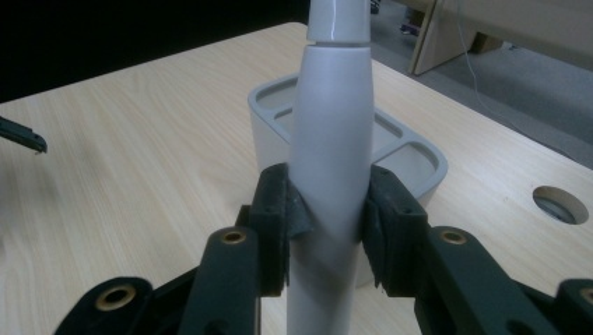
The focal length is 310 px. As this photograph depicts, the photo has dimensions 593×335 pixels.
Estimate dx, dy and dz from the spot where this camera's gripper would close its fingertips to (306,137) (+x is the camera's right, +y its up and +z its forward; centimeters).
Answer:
(-0.6, 1.5, -2.9)

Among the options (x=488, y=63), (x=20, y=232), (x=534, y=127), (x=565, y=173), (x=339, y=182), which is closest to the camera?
(x=339, y=182)

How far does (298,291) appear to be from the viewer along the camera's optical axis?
106 mm

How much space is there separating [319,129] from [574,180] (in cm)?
39.9

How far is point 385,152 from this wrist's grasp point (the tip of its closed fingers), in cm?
10.4

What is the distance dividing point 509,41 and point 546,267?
1503 millimetres

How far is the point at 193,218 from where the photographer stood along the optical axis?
0.291 metres

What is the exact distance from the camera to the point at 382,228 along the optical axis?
8.1 centimetres

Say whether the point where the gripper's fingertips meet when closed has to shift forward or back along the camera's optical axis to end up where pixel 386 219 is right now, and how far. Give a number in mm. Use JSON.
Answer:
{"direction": "back", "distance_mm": 33}

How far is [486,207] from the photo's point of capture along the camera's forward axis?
30.9cm

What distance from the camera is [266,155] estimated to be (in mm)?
247

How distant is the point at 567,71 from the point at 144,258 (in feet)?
8.278

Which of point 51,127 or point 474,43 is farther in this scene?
point 474,43

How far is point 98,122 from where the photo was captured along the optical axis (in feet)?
1.271

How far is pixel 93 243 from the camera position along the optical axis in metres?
0.271

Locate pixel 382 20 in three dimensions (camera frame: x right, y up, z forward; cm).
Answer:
(68.7, 117.0, 240.2)

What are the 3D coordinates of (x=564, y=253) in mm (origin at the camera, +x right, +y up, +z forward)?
(244, -79, 275)

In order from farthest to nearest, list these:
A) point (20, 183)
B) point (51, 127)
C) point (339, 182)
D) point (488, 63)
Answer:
point (488, 63)
point (51, 127)
point (20, 183)
point (339, 182)

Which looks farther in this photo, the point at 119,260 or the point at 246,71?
the point at 246,71

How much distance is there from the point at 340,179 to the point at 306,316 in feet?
0.186

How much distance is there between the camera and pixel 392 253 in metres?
0.075

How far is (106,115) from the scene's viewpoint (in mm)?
398

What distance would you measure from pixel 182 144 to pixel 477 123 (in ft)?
1.254

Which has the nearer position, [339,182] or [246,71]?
[339,182]

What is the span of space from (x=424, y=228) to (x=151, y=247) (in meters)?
0.259

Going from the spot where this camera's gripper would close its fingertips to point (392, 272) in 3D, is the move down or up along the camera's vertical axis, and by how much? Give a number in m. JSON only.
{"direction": "down", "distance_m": 0.020}

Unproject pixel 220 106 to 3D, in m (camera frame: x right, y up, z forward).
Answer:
(-0.103, 0.083, 0.414)
